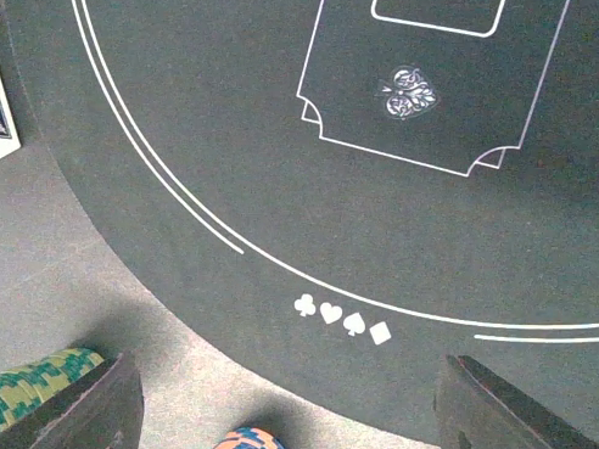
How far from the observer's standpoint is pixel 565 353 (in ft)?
0.567

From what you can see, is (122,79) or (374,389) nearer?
(374,389)

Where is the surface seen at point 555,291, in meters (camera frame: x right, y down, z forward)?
(0.090, 0.024, 0.172)

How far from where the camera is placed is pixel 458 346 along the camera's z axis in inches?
7.25

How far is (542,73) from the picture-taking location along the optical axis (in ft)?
0.549

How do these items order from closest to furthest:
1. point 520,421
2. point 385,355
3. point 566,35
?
1. point 520,421
2. point 566,35
3. point 385,355

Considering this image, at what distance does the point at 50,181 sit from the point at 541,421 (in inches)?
9.61

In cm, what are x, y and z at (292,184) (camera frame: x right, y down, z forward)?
(-0.3, -1.7, 19.9)

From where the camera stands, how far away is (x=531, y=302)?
17.5cm

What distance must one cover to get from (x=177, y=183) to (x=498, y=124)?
0.136 m

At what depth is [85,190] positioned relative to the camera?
0.765 ft

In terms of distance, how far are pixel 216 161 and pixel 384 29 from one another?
8.8 cm

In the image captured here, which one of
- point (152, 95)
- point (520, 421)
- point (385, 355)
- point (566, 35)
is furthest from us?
point (152, 95)

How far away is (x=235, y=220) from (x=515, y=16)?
0.132 m

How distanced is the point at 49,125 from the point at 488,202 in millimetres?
211

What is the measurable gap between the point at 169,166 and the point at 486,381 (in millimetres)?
173

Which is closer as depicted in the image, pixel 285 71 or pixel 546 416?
pixel 546 416

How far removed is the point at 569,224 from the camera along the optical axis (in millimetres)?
169

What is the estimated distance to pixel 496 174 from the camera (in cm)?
17.5

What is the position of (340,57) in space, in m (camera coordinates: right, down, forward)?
(0.016, -0.066, 0.188)

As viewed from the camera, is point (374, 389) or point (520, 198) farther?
point (374, 389)

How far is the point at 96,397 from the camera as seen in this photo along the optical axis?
2.87 inches

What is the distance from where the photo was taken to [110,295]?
0.235m
